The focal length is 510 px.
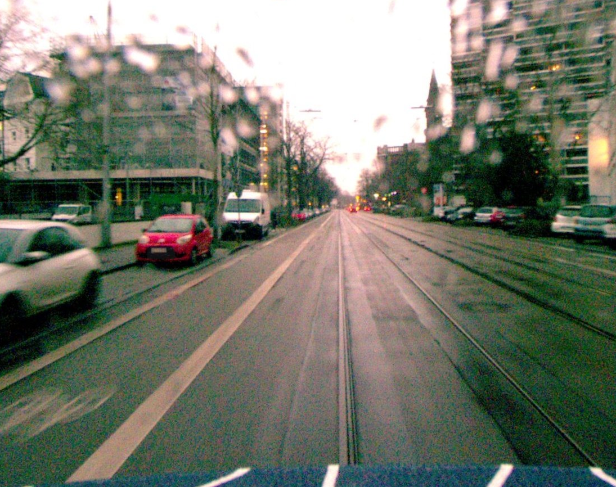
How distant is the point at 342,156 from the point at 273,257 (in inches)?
1829

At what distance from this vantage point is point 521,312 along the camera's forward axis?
7.92 meters

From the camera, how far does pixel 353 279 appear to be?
11.6m

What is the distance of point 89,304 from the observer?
873 centimetres

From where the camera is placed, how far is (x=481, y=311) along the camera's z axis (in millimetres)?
7965

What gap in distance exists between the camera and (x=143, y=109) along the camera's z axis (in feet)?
201

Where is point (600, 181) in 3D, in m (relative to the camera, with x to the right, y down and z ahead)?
(28.74, -6.09, 48.36)

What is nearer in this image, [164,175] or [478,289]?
[478,289]

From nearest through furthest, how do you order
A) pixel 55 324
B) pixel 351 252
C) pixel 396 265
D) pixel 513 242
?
1. pixel 55 324
2. pixel 396 265
3. pixel 351 252
4. pixel 513 242

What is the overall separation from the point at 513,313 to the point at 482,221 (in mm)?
29169

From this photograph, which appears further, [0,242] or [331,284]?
[331,284]

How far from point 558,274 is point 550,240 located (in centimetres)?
1185

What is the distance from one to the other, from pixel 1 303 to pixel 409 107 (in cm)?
3466

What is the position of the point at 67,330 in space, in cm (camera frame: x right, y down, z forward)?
(-351, 126, 787)

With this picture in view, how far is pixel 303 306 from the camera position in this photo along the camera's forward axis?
8.82 m

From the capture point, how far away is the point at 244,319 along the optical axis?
795 cm

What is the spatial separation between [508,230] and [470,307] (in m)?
23.6

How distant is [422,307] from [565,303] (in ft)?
8.06

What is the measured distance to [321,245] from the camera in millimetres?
21092

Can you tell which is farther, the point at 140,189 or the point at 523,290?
the point at 140,189

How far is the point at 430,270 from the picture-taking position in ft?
42.3

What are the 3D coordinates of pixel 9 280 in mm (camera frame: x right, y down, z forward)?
(-3712, 449, 6671)

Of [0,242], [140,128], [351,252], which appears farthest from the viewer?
[140,128]
